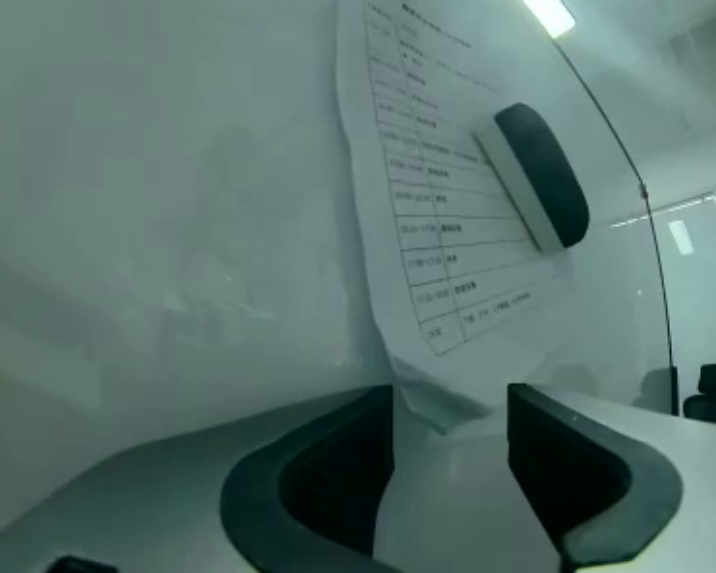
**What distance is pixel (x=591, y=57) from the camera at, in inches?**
57.2 in

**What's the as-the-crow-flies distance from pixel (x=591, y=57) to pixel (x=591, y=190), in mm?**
2628 mm

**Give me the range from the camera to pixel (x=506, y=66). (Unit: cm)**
22.4 cm

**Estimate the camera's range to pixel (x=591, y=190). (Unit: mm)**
289 mm

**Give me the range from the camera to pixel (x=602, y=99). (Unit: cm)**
168.5 cm

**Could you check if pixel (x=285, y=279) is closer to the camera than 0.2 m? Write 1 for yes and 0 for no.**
1

